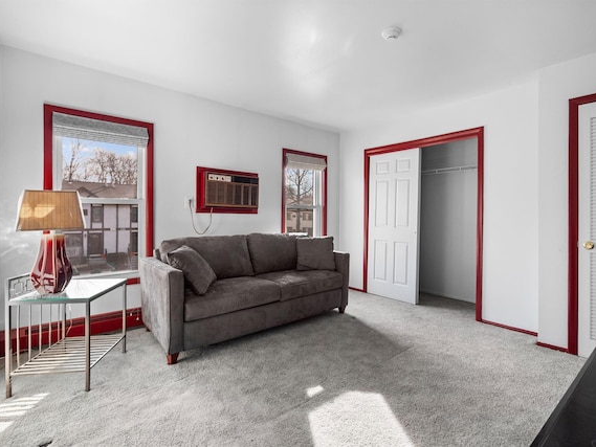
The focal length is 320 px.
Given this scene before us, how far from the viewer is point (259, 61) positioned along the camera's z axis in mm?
2872

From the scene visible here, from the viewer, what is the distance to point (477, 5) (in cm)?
202

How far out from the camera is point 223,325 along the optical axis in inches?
109

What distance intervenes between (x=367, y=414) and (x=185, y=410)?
1069 millimetres

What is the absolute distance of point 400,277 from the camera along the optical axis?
14.6ft

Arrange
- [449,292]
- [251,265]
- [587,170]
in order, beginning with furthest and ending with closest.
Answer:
[449,292] > [251,265] > [587,170]

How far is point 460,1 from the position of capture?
78.5 inches

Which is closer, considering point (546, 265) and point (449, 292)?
point (546, 265)

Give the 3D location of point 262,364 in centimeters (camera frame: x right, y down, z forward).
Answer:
(-27, 110, 250)

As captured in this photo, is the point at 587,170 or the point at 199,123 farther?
the point at 199,123

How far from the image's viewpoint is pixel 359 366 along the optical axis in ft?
8.04

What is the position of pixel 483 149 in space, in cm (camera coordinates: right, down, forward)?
(209, -84, 355)

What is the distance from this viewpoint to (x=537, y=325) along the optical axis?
3008mm

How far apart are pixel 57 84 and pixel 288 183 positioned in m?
2.81

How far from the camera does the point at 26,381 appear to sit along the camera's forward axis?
7.43 feet

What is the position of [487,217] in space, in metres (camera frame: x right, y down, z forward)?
(2.13, -0.07, 3.53)

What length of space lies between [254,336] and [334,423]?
4.71 ft

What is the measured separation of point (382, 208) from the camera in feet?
15.4

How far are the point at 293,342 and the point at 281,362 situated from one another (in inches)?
16.0

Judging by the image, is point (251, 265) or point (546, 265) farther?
point (251, 265)

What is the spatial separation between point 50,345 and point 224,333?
1.34 meters

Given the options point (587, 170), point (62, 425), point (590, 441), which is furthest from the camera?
point (587, 170)

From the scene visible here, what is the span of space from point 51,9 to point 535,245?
4471 mm
